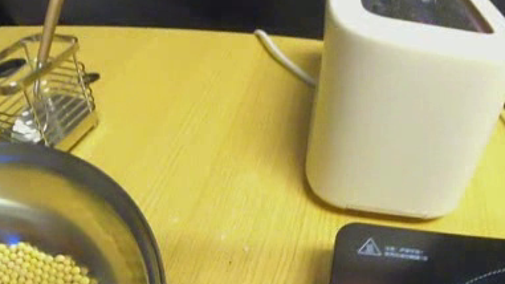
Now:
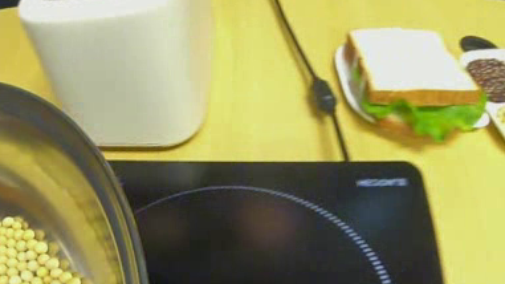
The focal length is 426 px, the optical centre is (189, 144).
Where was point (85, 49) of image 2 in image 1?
[408, 85]
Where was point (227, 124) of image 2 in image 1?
[477, 199]
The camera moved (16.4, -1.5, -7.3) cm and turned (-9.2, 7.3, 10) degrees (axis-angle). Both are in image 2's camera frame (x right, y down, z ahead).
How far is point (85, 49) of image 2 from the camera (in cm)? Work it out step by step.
Same point in image 1: (408, 85)
Lens distortion: too large to triangulate
Depth ≈ 29.0 cm
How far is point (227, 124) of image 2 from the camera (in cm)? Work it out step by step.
Same point in image 1: (477, 199)
Lens distortion: too large to triangulate
Depth ≈ 39.1 cm
